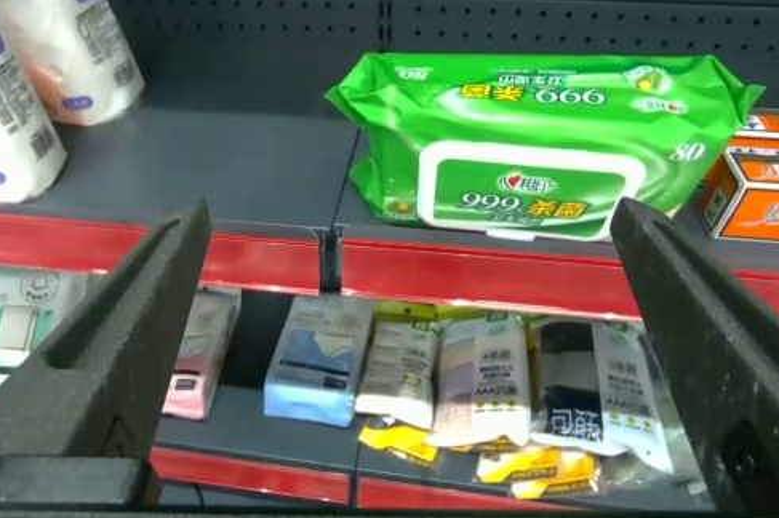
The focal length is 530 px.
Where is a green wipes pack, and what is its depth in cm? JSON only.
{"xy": [520, 138], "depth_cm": 26.5}
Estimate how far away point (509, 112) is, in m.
0.266
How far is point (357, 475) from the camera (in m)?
0.630
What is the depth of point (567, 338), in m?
0.635
